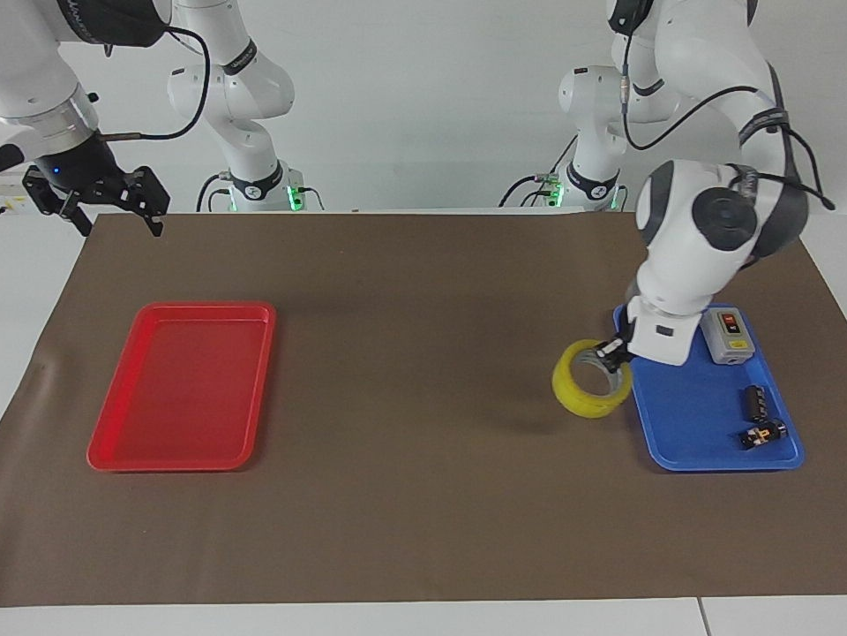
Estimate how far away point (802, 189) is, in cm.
60.6
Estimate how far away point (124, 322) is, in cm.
105.2
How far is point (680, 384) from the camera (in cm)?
99.2
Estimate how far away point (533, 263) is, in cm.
117.0
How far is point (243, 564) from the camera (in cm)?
80.6
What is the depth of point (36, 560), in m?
0.81
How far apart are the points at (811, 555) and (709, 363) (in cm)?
34.1
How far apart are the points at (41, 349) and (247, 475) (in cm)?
49.2
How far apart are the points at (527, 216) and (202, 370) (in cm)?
76.7
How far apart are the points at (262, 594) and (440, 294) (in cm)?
61.7
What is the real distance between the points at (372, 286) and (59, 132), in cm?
64.7
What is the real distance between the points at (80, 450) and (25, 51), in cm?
65.2
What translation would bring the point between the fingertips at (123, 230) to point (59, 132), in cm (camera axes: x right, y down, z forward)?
3.7, -6.7, -17.8
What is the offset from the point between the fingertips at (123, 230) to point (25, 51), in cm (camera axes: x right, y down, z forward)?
4.9, -11.7, -24.0
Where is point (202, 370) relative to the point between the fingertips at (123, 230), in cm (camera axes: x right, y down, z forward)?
-1.2, 21.2, 28.0
